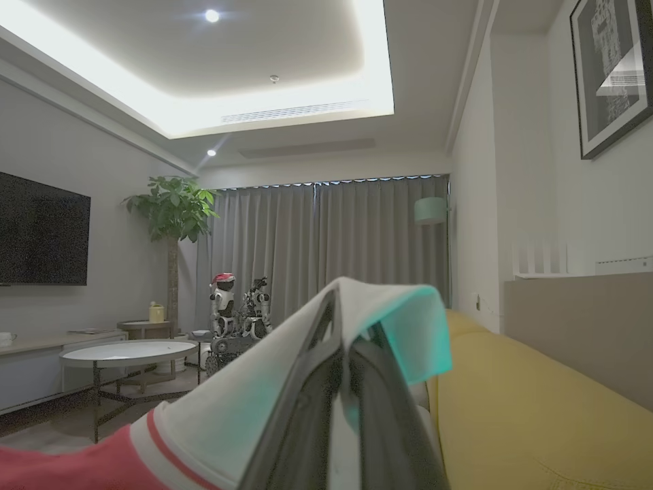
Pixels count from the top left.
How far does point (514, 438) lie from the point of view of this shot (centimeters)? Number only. 44.5
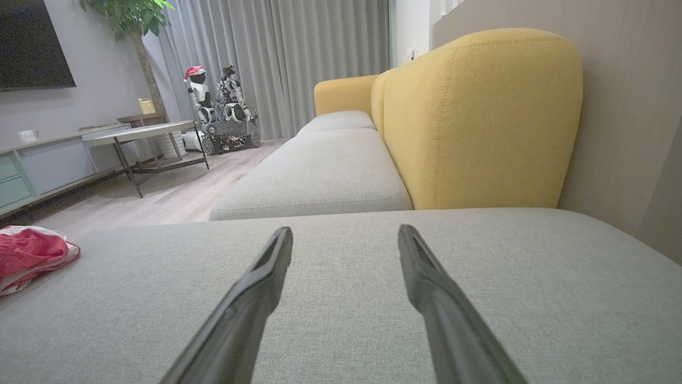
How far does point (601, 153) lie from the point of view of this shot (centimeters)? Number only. 48.7
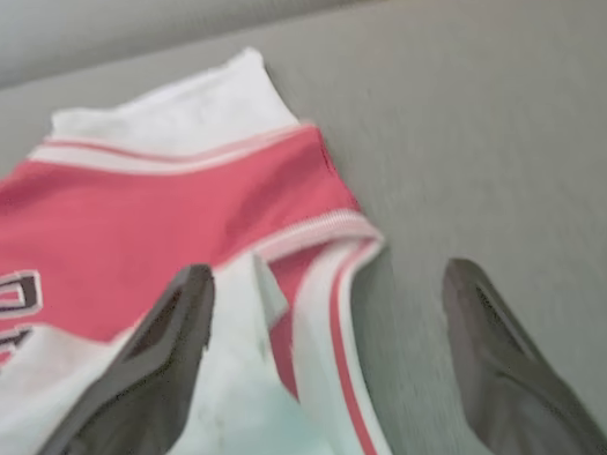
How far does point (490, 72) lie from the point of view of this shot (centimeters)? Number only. 33.5
